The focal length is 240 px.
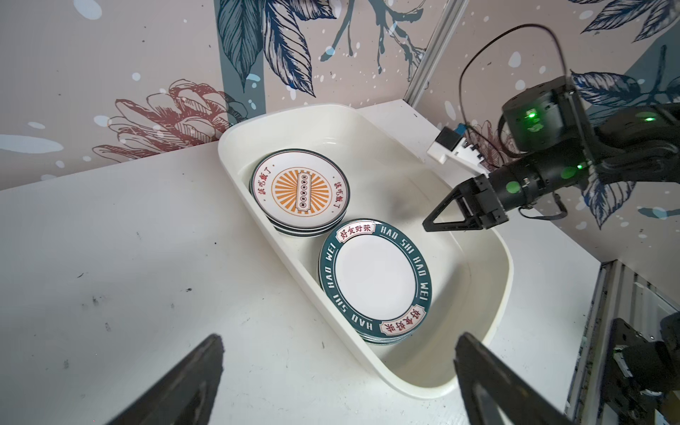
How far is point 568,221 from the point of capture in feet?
2.185

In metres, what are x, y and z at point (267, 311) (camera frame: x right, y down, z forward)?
(-0.098, 0.133, 0.327)

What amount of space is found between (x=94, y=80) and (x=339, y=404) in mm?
524

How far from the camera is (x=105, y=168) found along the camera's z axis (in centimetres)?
39.4

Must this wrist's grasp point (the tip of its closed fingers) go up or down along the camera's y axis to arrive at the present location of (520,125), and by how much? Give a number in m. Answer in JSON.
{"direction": "up", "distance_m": 0.146}

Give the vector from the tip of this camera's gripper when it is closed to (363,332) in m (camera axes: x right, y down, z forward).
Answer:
(0.034, 0.102, 0.218)

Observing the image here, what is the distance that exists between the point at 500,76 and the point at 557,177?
505 mm

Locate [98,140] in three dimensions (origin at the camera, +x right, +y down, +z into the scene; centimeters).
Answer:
(-38.5, -9.9, 38.2)

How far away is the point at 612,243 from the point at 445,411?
0.660m

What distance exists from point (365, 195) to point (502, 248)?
0.259m

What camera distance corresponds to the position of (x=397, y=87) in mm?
816

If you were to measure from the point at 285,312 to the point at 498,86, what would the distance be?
30.50 inches

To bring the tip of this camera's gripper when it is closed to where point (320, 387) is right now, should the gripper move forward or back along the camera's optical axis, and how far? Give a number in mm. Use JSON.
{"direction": "forward", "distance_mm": 198}

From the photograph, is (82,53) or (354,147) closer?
(82,53)

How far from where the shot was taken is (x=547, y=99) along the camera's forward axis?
0.896 ft

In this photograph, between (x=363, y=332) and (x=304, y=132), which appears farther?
(x=304, y=132)

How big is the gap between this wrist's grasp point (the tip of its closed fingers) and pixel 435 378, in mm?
249

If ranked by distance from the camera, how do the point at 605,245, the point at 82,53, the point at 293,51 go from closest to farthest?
the point at 82,53, the point at 293,51, the point at 605,245

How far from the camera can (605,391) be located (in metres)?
0.393

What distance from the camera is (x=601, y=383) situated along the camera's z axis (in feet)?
1.310

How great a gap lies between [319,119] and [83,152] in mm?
403

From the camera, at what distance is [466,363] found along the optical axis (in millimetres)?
87

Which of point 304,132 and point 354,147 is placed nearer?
point 304,132

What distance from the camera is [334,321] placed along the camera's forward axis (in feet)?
0.877

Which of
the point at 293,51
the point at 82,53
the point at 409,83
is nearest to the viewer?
the point at 82,53

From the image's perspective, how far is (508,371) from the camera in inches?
2.85

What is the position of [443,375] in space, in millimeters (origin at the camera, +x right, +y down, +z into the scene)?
(119, 178, 270)
